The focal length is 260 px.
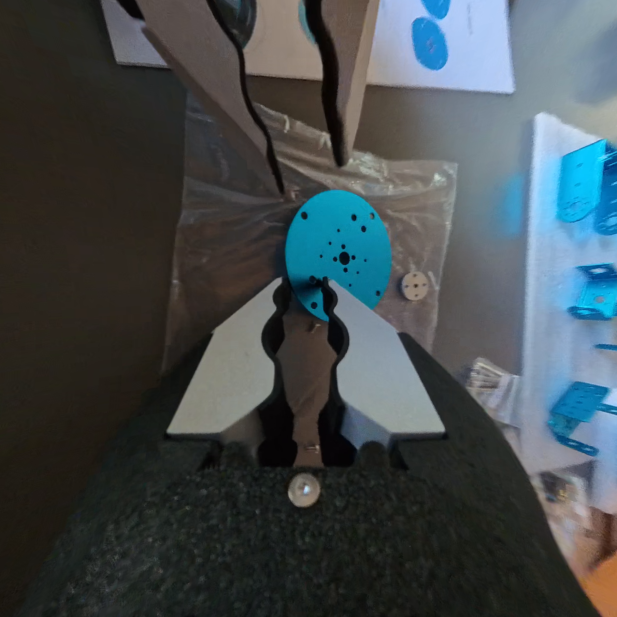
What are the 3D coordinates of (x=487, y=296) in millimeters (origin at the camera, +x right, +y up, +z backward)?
(145, 10, -212)

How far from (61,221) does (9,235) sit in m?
0.02

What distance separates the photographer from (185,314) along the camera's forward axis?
14.0cm

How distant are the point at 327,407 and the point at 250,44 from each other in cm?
21.7

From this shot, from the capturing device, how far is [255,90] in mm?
150

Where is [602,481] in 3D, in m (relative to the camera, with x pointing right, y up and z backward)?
(0.285, -0.168, -0.253)

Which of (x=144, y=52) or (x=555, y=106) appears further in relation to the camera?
(x=555, y=106)

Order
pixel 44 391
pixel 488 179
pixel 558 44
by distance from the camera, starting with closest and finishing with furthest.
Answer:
pixel 44 391, pixel 488 179, pixel 558 44

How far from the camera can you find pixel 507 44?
0.702 ft

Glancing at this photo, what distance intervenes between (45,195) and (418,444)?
17.7 centimetres

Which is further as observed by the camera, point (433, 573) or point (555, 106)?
point (555, 106)

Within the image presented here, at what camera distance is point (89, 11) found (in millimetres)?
123

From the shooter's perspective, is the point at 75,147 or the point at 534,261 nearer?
the point at 75,147

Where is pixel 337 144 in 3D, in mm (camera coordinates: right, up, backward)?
(13, 70, -112)

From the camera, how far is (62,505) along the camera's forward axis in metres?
0.12

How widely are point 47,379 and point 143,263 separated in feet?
0.22

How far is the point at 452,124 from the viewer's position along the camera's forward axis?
0.649 feet

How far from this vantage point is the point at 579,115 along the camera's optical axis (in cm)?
24.8

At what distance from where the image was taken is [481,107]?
207 millimetres

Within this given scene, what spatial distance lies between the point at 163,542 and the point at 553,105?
0.38 meters

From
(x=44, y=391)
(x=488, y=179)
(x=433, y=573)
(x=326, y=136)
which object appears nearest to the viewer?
(x=433, y=573)

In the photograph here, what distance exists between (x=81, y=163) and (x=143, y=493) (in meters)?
0.15

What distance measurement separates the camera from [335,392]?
7.3 cm
